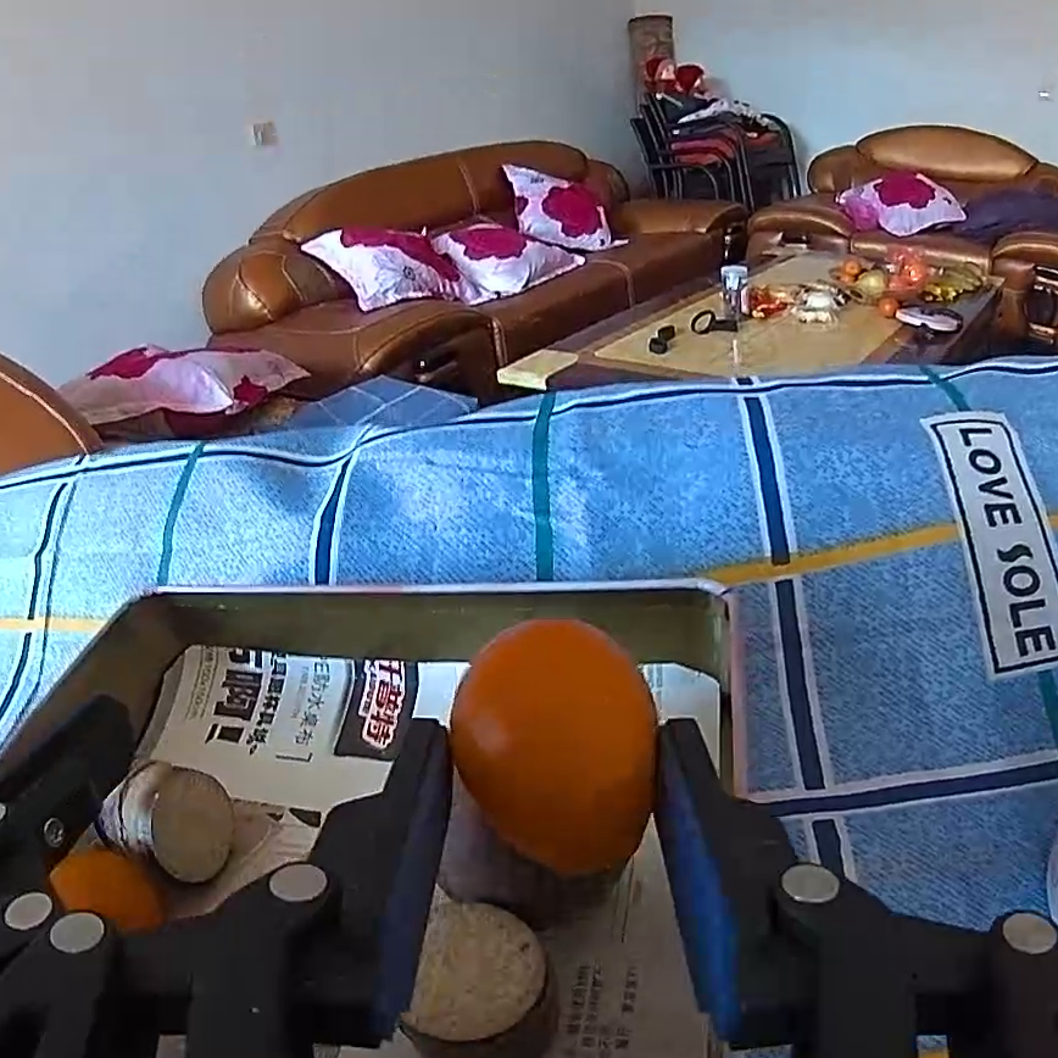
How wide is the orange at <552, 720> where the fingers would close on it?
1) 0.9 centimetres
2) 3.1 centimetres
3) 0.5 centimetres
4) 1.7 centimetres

2

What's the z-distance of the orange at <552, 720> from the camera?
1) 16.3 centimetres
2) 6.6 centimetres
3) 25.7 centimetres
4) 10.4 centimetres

4

